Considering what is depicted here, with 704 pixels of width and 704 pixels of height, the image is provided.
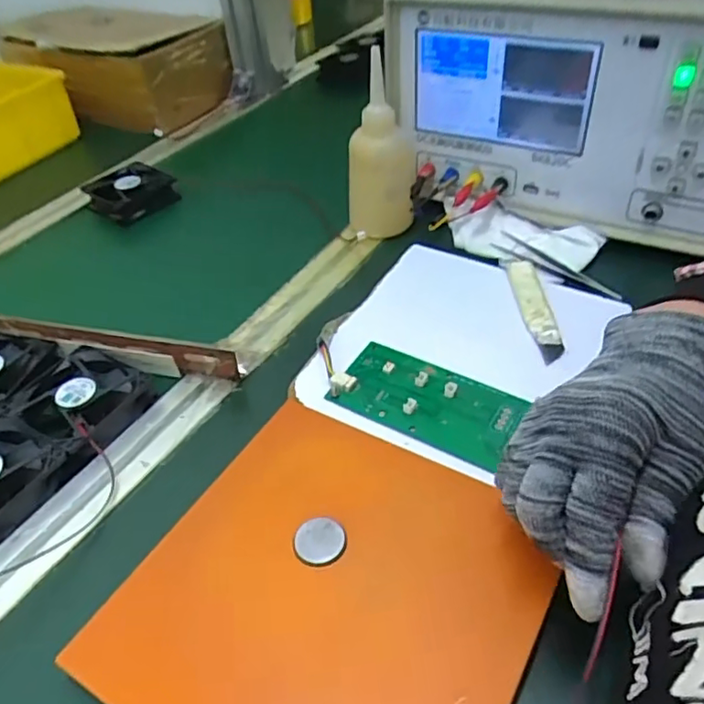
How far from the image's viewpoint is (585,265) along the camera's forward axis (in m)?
0.534

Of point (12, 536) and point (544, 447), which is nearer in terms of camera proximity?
point (544, 447)

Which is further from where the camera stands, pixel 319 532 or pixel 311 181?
pixel 311 181

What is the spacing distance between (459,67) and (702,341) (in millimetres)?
337

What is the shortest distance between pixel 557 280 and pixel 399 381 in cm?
18.8

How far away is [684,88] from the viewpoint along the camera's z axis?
17.69 inches

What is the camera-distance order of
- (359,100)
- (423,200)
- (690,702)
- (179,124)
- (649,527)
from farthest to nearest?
(359,100), (179,124), (423,200), (649,527), (690,702)

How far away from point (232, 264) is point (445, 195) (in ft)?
1.341

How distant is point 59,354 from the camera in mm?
497

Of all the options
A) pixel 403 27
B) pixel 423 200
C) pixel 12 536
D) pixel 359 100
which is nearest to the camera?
pixel 12 536

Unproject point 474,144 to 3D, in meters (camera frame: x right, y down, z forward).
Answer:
(0.113, -0.192, 0.564)

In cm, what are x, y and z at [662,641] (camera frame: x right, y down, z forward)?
(11.8, 11.0, 23.2)

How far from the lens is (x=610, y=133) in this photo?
49.8cm

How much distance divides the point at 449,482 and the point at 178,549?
0.159 m

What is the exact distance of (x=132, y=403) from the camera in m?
0.438

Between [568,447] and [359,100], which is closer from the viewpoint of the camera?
[568,447]

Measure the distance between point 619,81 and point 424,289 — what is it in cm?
22.3

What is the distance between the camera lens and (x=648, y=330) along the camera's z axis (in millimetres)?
318

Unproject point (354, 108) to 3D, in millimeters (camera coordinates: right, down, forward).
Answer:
(4, -376, 944)

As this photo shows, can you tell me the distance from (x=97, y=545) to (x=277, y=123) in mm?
686

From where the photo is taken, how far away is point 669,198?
1.647ft

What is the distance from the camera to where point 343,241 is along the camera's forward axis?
59.4 cm

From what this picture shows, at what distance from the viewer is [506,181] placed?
569 millimetres
